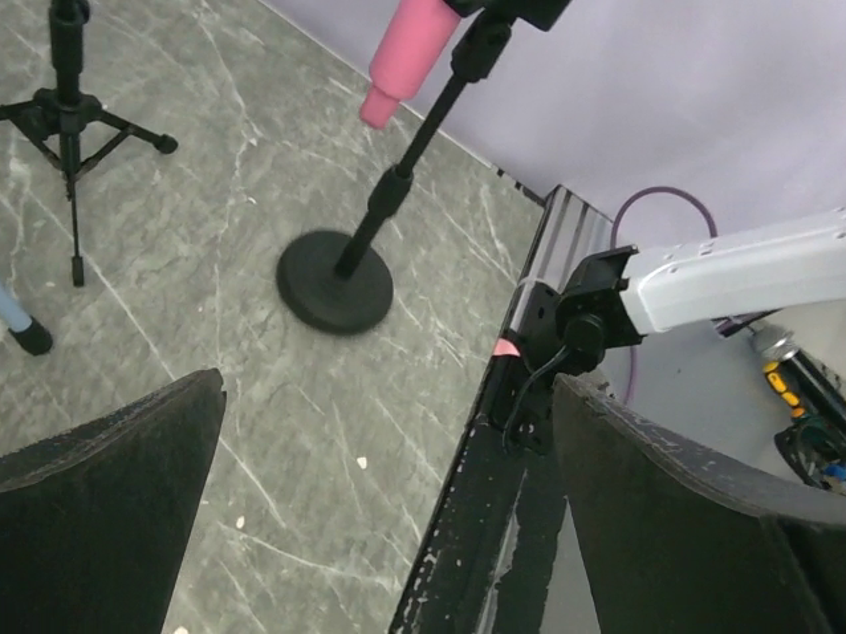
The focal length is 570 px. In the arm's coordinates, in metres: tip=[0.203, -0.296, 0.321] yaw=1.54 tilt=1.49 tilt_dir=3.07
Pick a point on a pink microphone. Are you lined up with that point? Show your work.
Pink microphone: pixel (423, 23)
Going straight down, the gripper lands at: (209, 575)
Offset right in the image ~ 0.021 m
Offset up in the image ~ 0.221 m
Image right, in the arm's axes = (cos(yaw), sin(yaw)) = (cos(1.54), sin(1.54)) = (0.031, 1.000)
Image up, in the arm's axes = (-sin(yaw), cos(yaw)) = (-1.000, 0.031)
Move = offset right * image right + offset up * image up = 0.021 * (0.031, 1.000) + 0.221 * (-1.000, 0.031) = (-0.220, 0.028) m
Target = tip + move = (0.203, -0.296) + (-0.220, 0.028) = (-0.017, -0.268) m
Distance to move = sqrt((-0.220)**2 + 0.028**2) = 0.222 m
Lined up (within 0.02 m)? 0.222 >= 0.02, so no
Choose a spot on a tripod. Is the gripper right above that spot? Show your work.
Tripod: pixel (60, 110)
Going straight down, the gripper lands at: (209, 575)
Offset right in the image ~ -0.168 m
Offset up in the image ~ 0.265 m
Image right, in the arm's axes = (cos(yaw), sin(yaw)) = (cos(1.54), sin(1.54)) = (0.031, 1.000)
Image up, in the arm's axes = (-sin(yaw), cos(yaw)) = (-1.000, 0.031)
Move = offset right * image right + offset up * image up = -0.168 * (0.031, 1.000) + 0.265 * (-1.000, 0.031) = (-0.270, -0.160) m
Target = tip + move = (0.203, -0.296) + (-0.270, -0.160) = (-0.067, -0.456) m
Distance to move = sqrt((-0.270)**2 + (-0.160)**2) = 0.314 m
Lined up (within 0.02 m)? 0.314 >= 0.02, so no
